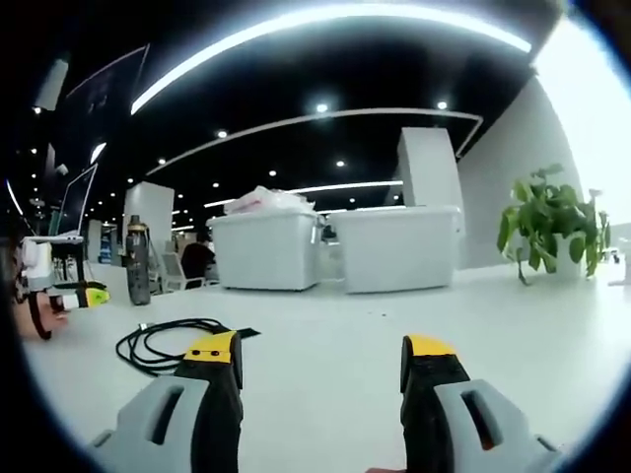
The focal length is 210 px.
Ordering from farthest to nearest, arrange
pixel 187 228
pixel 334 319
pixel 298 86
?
pixel 187 228 > pixel 298 86 > pixel 334 319

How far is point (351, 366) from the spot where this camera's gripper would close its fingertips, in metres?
0.11

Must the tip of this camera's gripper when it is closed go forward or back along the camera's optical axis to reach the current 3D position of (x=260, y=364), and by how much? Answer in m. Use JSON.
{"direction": "forward", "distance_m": 0.074}

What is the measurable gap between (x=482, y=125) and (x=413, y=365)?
3806 mm

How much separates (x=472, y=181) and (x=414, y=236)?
12.085ft

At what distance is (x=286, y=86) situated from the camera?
2.11 metres

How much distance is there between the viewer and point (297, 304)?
50.3 centimetres

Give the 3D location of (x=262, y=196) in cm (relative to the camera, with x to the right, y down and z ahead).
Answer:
(-21.3, -13.6, 67.1)

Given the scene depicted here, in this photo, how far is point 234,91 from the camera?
2.03 m

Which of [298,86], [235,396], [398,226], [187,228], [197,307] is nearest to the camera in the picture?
[235,396]

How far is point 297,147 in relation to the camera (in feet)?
11.95

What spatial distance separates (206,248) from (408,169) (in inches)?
118.23

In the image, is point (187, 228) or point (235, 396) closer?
point (235, 396)

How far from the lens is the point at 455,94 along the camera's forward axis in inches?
76.05

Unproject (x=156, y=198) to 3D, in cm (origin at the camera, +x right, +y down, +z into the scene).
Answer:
(-391.6, -88.6, 356.1)

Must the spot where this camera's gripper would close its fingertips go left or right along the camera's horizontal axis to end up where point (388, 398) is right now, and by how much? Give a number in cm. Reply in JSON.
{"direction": "right", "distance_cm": 4.2}

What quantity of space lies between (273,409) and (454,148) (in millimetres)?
4406

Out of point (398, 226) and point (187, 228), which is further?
point (187, 228)

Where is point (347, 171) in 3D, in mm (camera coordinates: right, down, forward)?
(497, -1503, 4636)

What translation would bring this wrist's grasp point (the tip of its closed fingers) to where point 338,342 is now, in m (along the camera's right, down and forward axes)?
(0.006, 0.093, 0.138)

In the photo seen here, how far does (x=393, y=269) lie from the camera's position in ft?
1.83

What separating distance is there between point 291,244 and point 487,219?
341.2 centimetres

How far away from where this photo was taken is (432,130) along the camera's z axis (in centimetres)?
246.6

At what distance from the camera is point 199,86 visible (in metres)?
1.77

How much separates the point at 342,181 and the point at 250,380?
5153 millimetres

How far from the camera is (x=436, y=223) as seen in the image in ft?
1.71

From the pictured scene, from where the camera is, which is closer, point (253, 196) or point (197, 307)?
point (197, 307)
